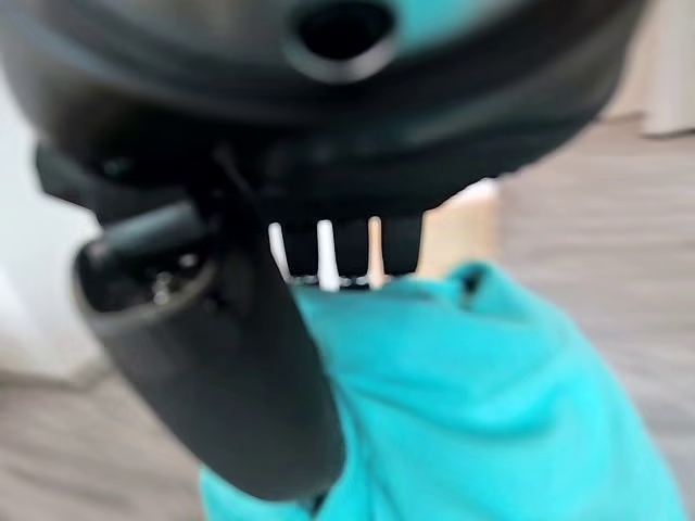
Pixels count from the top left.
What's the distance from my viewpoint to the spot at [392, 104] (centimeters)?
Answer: The spot at [392, 104] sits about 4.8 centimeters away.
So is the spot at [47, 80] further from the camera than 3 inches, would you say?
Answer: No
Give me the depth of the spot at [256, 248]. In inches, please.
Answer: Looks like 2.5 inches.
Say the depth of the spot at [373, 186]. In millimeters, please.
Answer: About 62 millimeters.
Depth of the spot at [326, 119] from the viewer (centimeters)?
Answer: Roughly 4.8 centimeters.
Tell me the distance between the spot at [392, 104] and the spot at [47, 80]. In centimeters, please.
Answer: ~4.9 centimeters
